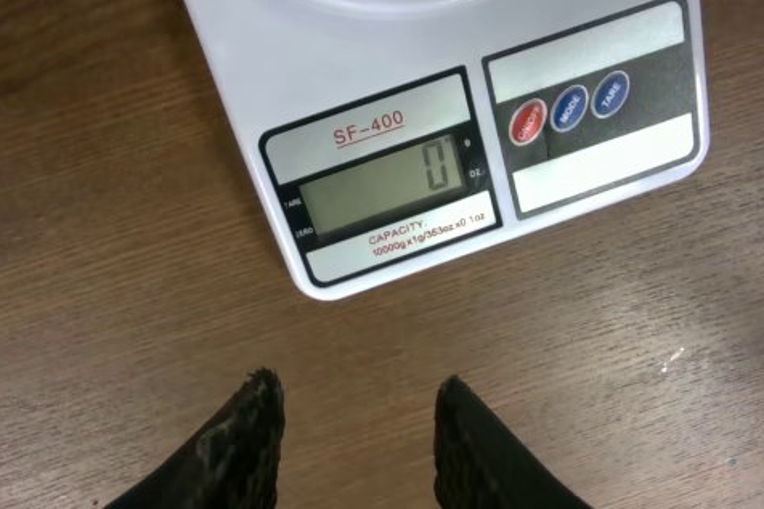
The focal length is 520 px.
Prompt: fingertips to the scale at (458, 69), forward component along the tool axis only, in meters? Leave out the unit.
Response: 0.095

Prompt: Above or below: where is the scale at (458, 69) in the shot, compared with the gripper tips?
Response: above

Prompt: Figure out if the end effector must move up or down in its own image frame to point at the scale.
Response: up

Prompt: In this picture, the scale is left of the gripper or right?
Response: right

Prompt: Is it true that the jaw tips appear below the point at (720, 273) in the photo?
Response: yes

